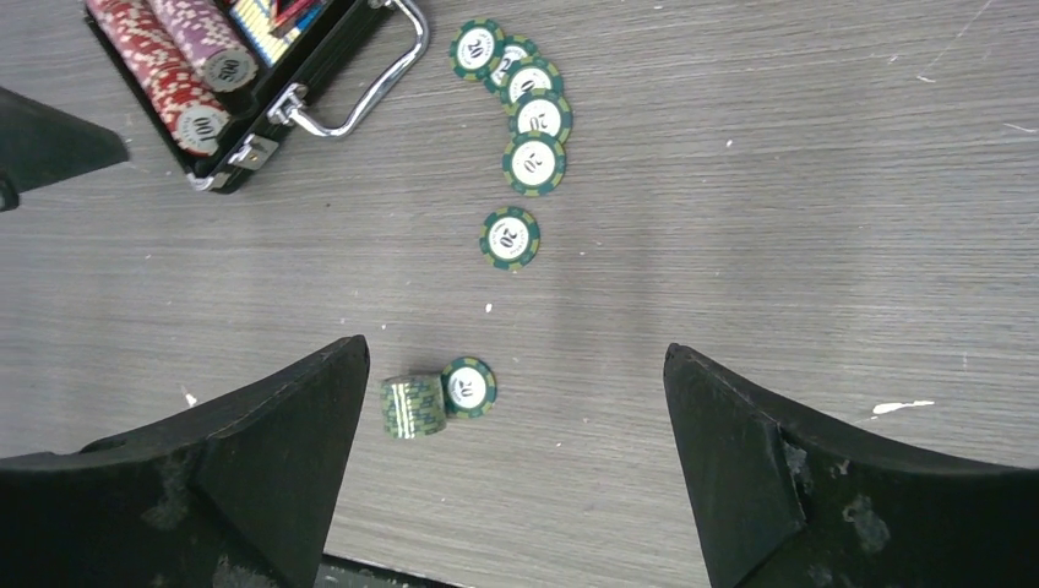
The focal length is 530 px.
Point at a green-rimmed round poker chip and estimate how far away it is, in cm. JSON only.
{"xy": [510, 233], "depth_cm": 33.7}
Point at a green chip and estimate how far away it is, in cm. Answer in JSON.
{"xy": [478, 45], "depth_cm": 33.8}
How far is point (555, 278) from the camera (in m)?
0.331
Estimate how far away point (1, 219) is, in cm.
50.6
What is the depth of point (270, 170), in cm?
40.1
